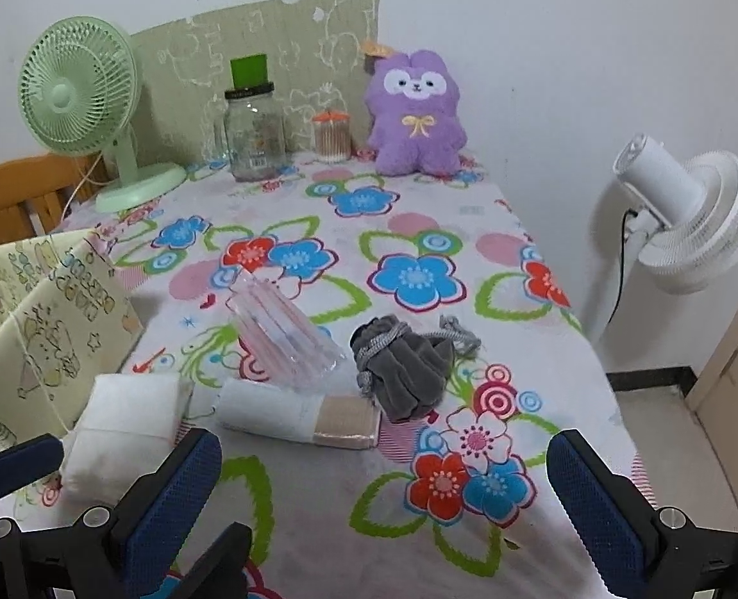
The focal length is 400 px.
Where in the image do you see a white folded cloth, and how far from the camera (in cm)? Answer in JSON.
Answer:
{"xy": [124, 426], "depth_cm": 18.9}

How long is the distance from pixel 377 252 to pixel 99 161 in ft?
2.191

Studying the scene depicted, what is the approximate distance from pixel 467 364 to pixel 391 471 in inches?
3.66

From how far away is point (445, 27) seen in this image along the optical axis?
0.526 metres

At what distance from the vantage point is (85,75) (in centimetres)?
35.7

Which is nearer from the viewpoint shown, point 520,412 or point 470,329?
point 520,412

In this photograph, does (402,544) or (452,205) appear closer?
(402,544)

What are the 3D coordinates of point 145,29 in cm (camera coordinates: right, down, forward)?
(-40.6, -49.2, 50.3)

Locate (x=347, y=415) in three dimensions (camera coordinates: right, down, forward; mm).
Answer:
(-12, 63, 209)

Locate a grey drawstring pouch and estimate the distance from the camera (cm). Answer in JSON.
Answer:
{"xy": [404, 363], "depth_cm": 21.6}

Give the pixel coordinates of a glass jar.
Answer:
(254, 130)

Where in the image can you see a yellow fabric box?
(25,317)

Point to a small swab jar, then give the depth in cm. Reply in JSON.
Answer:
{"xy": [332, 134], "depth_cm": 56.8}

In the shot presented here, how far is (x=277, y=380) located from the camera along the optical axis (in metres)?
0.240

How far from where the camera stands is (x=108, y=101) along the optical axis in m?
0.398

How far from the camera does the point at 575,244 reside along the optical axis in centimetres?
75.6

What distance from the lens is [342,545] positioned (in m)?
0.160

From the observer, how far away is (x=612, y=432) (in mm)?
199

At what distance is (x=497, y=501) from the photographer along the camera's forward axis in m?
0.173

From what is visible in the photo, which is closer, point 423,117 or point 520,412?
point 520,412

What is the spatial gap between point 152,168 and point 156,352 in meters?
0.490

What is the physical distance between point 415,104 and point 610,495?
0.537 meters

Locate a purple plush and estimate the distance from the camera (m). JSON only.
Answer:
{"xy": [415, 115], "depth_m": 0.503}
